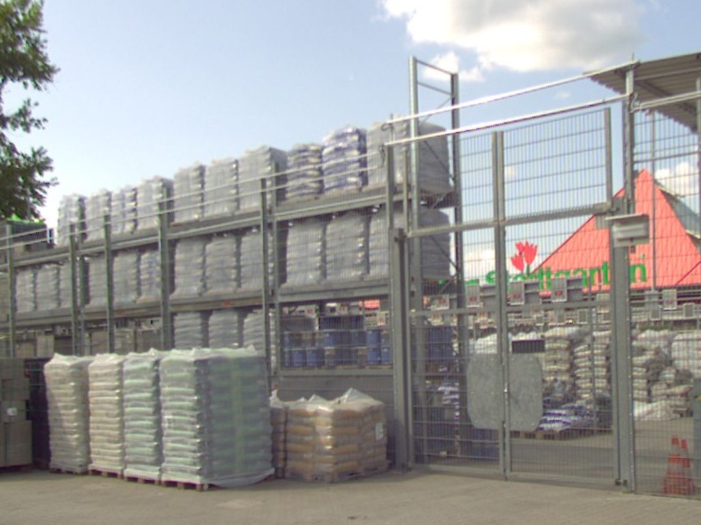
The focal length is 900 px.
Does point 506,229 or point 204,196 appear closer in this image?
point 506,229

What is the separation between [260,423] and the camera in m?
11.1

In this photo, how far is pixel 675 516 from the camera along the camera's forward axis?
811cm

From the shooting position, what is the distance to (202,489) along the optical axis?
34.1ft

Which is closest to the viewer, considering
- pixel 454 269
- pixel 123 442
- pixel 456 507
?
pixel 456 507

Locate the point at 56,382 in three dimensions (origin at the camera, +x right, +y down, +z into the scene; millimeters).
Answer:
(-4144, 1646, 12605)

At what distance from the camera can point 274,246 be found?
13.6 meters

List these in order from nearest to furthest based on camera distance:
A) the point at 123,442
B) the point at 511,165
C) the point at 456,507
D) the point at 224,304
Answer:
the point at 456,507 → the point at 511,165 → the point at 123,442 → the point at 224,304

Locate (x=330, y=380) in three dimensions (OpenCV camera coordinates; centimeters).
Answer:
(-29, 167, 1299)

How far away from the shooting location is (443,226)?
44.0 ft

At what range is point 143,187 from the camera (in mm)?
16851

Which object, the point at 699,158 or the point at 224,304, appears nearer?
the point at 699,158

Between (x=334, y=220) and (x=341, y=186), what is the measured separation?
1510 mm

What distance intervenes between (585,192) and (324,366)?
5041mm

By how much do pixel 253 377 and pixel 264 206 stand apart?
3.40 m

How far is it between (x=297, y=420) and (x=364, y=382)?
1430 mm

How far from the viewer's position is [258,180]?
48.4 ft

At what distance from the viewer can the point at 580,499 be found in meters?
9.29

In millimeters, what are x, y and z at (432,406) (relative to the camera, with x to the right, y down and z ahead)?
(1187, 2016, 12910)

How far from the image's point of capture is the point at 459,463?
12490 millimetres

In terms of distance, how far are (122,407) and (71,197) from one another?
780 centimetres

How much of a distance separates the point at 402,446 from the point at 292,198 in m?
4.47

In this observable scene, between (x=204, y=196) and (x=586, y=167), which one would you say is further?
(x=204, y=196)
